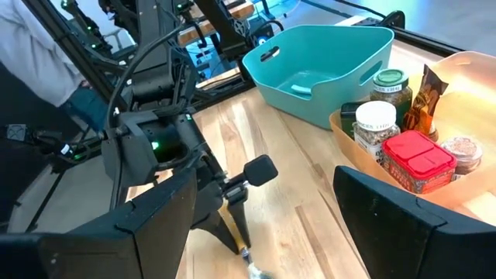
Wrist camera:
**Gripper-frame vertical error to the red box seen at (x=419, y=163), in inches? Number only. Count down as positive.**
2.5

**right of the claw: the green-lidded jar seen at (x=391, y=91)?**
Yes.

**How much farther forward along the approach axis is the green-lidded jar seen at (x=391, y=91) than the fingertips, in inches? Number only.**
9.8

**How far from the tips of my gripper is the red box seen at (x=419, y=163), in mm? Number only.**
233

